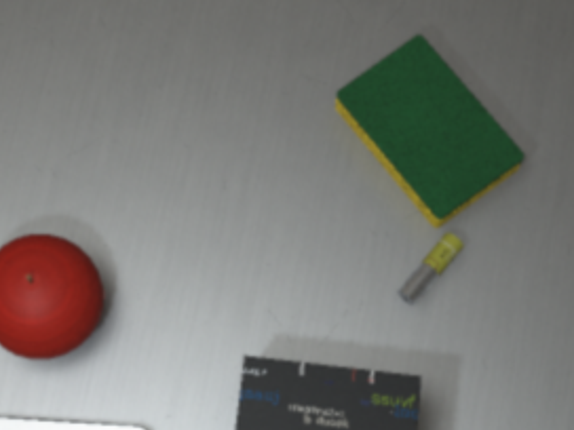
what is distance of the spot at column 355, row 418 to the camera
A rough figure will do.
Answer: roughly 79 centimeters
Could you tell me how far apart the battery located at column 429, row 268 and the sponge located at column 429, row 131 really are? A rough figure will do.
Answer: roughly 9 centimeters
Guess how far the battery located at column 429, row 268 is from the lens. A rough figure will do.
Answer: roughly 88 centimeters
What distance is the sponge located at column 429, row 131 from the camera at? A rough figure will do.
Answer: roughly 89 centimeters
Checking: how far is the spot at column 119, row 83 from my camera right now? A rough figure will do.
Answer: roughly 93 centimeters
the depth at the spot at column 509, row 361? A rough figure will do.
Answer: roughly 87 centimeters
